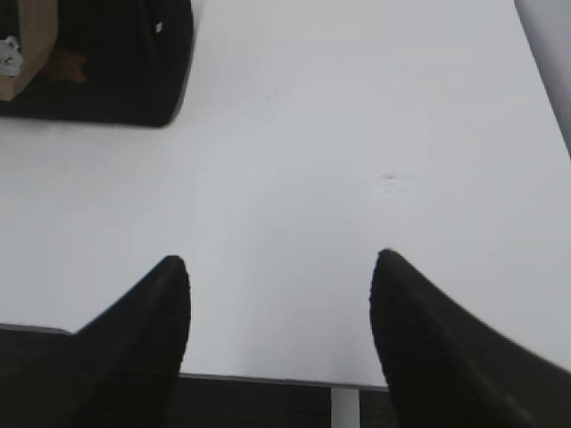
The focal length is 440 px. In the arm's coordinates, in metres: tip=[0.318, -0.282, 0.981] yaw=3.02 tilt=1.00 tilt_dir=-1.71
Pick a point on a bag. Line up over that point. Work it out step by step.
Bag: pixel (117, 62)
Going straight down, the gripper lands at: (266, 408)
Offset right in the image ≈ -0.138 m
Offset up in the image ≈ 0.274 m
Image right, in the arm's axes = (cos(yaw), sin(yaw)) = (cos(3.02), sin(3.02)) = (-0.993, 0.121)
Image up, in the arm's axes = (-sin(yaw), cos(yaw)) = (-0.121, -0.993)
Move = offset right × image right + offset up × image up = -0.138 × (-0.993, 0.121) + 0.274 × (-0.121, -0.993) = (0.104, -0.289) m
Target = tip + move = (0.318, -0.282) + (0.104, -0.289) = (0.422, -0.571) m
Length of the move = √(0.104² + (-0.289)²) = 0.307 m
Already lined up (within 0.02 m)? 0.307 ≥ 0.02, so no
